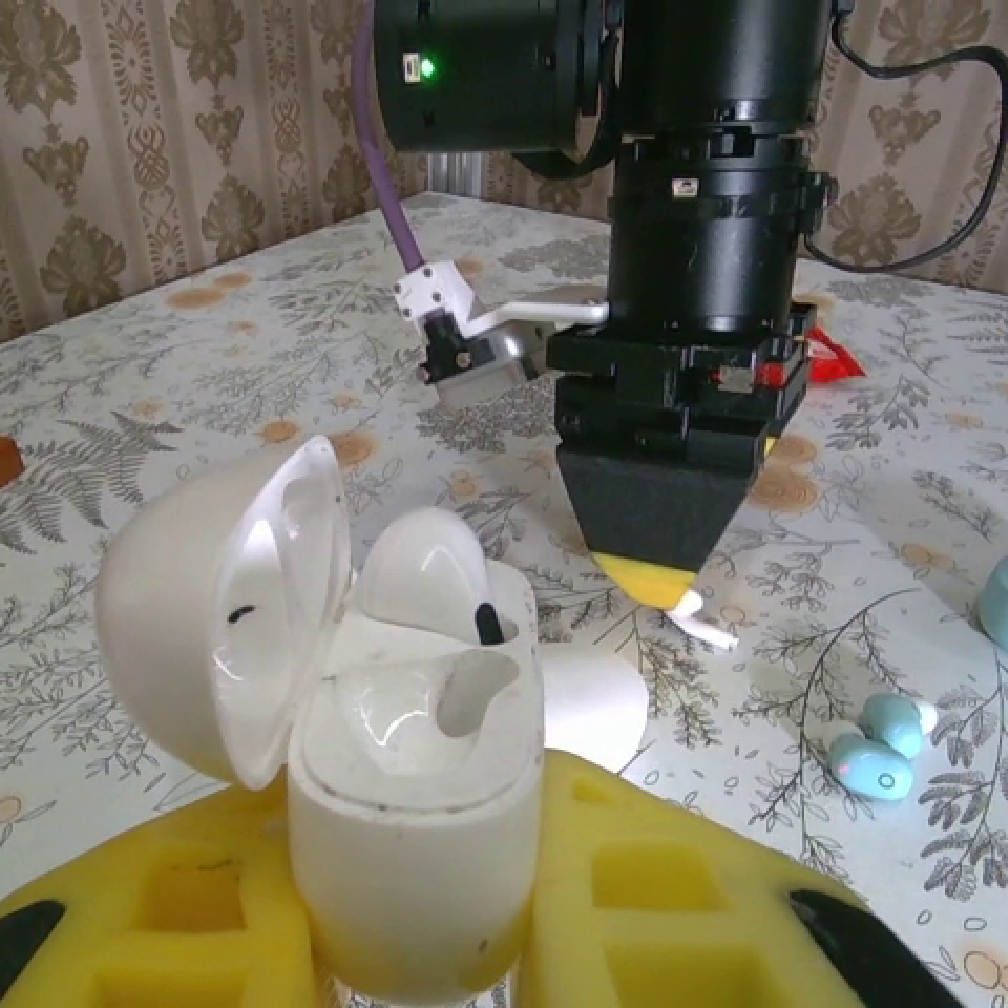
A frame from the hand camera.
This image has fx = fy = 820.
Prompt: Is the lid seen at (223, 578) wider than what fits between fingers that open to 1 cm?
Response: Yes

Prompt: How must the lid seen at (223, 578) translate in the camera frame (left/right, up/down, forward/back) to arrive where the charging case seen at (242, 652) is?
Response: 0.1 cm to the right / 0.6 cm down / 0.4 cm forward

